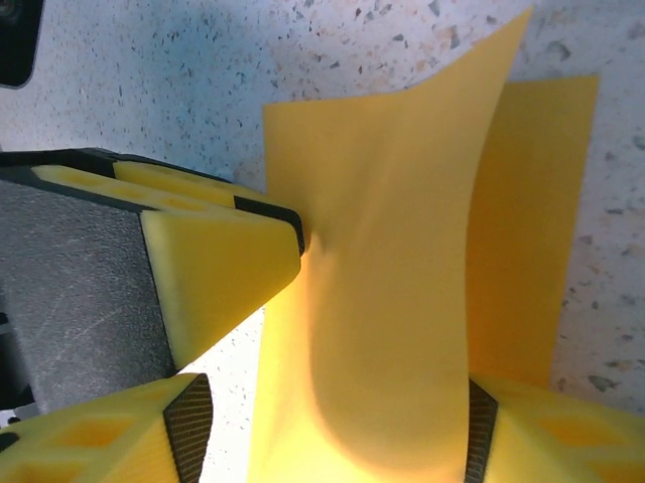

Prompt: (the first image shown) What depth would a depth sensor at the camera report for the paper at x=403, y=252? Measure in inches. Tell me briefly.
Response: That's 3.8 in.

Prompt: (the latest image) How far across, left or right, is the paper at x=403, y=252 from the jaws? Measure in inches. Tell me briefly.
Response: It comes to 0.7 in to the right.

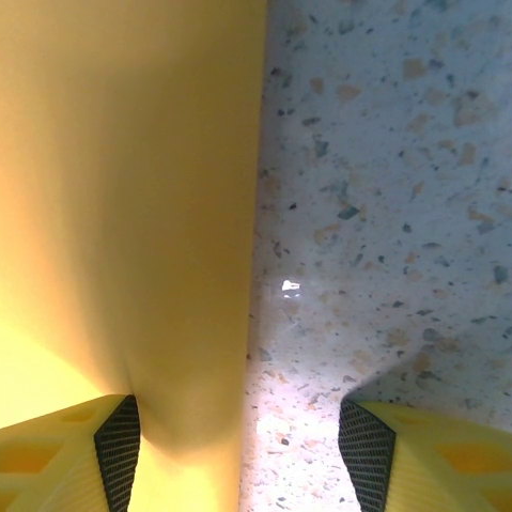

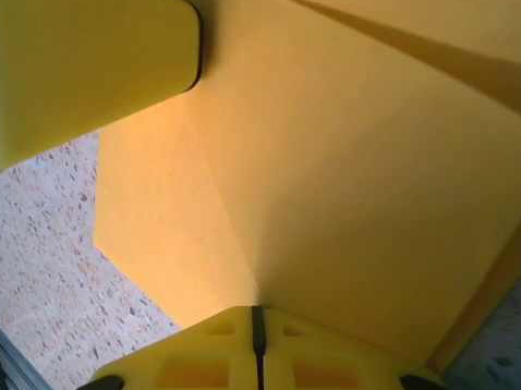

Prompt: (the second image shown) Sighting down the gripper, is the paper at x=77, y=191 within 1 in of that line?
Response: no

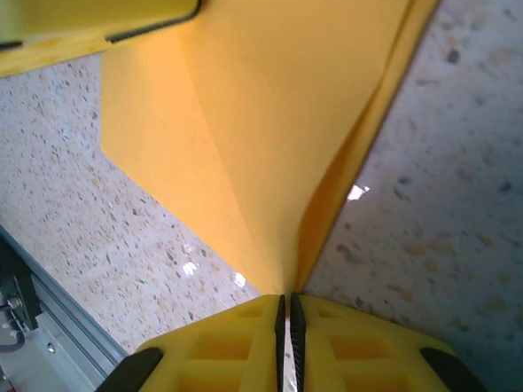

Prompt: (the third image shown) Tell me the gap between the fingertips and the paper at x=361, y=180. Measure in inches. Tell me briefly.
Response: 1.7 in, roughly.

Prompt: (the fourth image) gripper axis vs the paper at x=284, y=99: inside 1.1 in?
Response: no

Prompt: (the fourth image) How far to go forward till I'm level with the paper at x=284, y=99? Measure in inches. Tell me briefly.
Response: 0.3 in from the fingertips.

